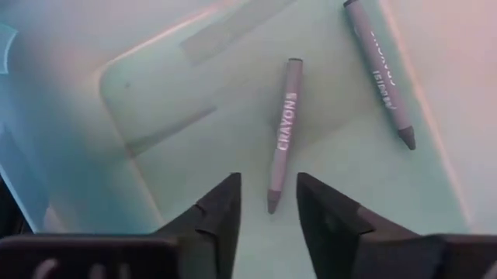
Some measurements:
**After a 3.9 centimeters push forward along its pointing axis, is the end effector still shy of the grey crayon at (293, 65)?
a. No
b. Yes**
b

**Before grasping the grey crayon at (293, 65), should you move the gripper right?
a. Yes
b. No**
a

